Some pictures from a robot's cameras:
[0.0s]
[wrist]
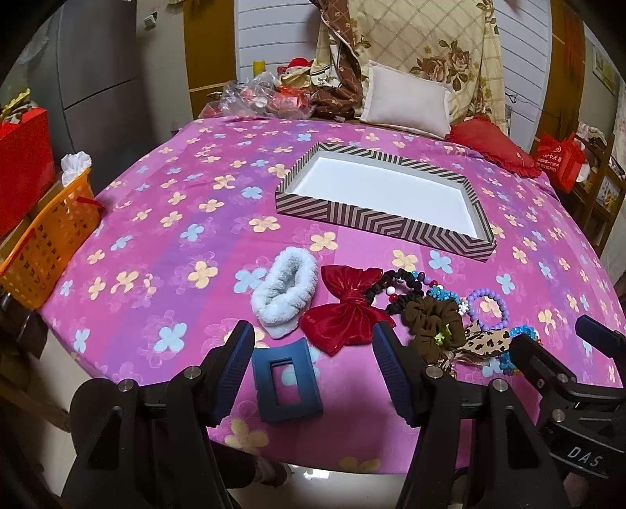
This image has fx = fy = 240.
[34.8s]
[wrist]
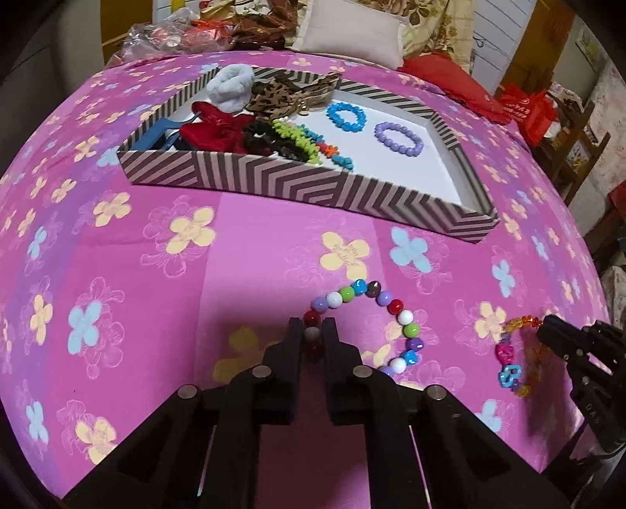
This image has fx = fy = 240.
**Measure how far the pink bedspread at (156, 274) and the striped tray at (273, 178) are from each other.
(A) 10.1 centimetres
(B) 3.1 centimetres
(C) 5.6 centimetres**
(A)

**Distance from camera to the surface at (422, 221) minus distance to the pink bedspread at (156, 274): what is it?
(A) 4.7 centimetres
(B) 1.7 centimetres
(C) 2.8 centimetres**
(A)

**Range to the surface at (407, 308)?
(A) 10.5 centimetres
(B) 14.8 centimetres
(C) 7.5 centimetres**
(B)

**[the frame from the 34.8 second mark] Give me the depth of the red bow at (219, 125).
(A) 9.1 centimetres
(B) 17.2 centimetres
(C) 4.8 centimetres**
(B)

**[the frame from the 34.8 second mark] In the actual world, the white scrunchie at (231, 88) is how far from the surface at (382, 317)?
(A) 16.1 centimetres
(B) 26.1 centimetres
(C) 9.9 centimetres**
(B)

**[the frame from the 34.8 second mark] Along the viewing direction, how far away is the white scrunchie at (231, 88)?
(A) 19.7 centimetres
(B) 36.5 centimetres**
(A)

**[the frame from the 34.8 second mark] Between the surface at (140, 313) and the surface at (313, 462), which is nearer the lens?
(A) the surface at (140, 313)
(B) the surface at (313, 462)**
(B)

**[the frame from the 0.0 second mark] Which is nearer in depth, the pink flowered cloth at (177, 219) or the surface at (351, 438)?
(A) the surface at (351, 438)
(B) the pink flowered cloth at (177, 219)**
(A)

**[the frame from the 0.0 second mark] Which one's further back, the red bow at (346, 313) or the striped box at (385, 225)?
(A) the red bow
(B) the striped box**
(B)

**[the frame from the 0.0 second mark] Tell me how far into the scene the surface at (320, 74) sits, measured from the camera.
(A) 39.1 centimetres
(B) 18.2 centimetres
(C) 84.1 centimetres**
(C)

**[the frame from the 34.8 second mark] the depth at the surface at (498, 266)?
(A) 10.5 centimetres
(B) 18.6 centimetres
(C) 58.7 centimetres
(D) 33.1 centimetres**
(B)

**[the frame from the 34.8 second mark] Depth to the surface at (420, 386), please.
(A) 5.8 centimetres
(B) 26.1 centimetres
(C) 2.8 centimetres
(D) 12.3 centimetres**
(D)

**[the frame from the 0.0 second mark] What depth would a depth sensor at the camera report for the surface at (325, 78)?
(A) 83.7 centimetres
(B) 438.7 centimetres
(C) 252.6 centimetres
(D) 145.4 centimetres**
(A)

